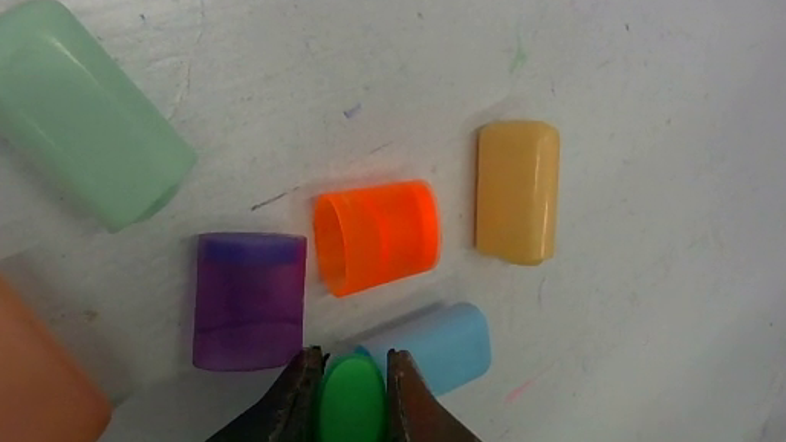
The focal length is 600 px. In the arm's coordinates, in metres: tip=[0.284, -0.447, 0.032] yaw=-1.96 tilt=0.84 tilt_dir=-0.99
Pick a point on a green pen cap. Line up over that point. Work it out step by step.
Green pen cap: at (352, 418)
Where the gripper would land: (328, 340)
Error right in the image ≈ -0.012 m, after correcting for the viewing angle (in raw pixels, the point is right of the landing spot)
Error up in the image ≈ -0.005 m
Image right, in the arm's axes = (cos(yaw), sin(yaw)) = (cos(-1.96), sin(-1.96)) = (-0.379, -0.925)
Image up, in the arm's axes = (-sin(yaw), cos(yaw)) = (0.925, -0.379)
Move = error right × image right + error up × image up = -0.012 × (-0.379, -0.925) + (-0.005) × (0.925, -0.379) = (0.000, 0.013) m
Goal = tip + move = (0.284, -0.447) + (0.000, 0.013) = (0.284, -0.434) m
Length of the move = √(0.000² + 0.013²) = 0.013 m
Lined up already (within 0.02 m)? 0.013 < 0.02, so yes
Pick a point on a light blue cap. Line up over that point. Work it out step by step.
Light blue cap: at (438, 346)
Where the gripper would land: (328, 340)
Error right in the image ≈ 0.027 m
Error up in the image ≈ -0.002 m
Image right, in the arm's axes = (cos(yaw), sin(yaw)) = (cos(-1.96), sin(-1.96)) = (-0.379, -0.925)
Image up, in the arm's axes = (-sin(yaw), cos(yaw)) = (0.925, -0.379)
Move = error right × image right + error up × image up = 0.027 × (-0.379, -0.925) + (-0.002) × (0.925, -0.379) = (-0.012, -0.024) m
Goal = tip + move = (0.284, -0.447) + (-0.012, -0.024) = (0.272, -0.471) m
Length of the move = √((-0.012)² + (-0.024)²) = 0.027 m
Lined up already (within 0.02 m)? 0.027 ≥ 0.02, so no
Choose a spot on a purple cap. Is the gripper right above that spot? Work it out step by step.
Purple cap: at (250, 300)
Where the gripper would land: (328, 340)
Error right in the image ≈ -0.026 m
Error up in the image ≈ 0.019 m
Image right, in the arm's axes = (cos(yaw), sin(yaw)) = (cos(-1.96), sin(-1.96)) = (-0.379, -0.925)
Image up, in the arm's axes = (-sin(yaw), cos(yaw)) = (0.925, -0.379)
Move = error right × image right + error up × image up = -0.026 × (-0.379, -0.925) + 0.019 × (0.925, -0.379) = (0.027, 0.017) m
Goal = tip + move = (0.284, -0.447) + (0.027, 0.017) = (0.311, -0.430) m
Length of the move = √(0.027² + 0.017²) = 0.032 m
Lined up (within 0.02 m)? 0.032 ≥ 0.02, so no
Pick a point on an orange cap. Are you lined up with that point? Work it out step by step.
Orange cap: at (378, 236)
Where the gripper would land: (328, 340)
Error right in the image ≈ 0.008 m
Error up in the image ≈ 0.030 m
Image right, in the arm's axes = (cos(yaw), sin(yaw)) = (cos(-1.96), sin(-1.96)) = (-0.379, -0.925)
Image up, in the arm's axes = (-sin(yaw), cos(yaw)) = (0.925, -0.379)
Move = error right × image right + error up × image up = 0.008 × (-0.379, -0.925) + 0.030 × (0.925, -0.379) = (0.025, -0.019) m
Goal = tip + move = (0.284, -0.447) + (0.025, -0.019) = (0.309, -0.466) m
Length of the move = √(0.025² + (-0.019)²) = 0.031 m
Lined up (within 0.02 m)? 0.031 ≥ 0.02, so no
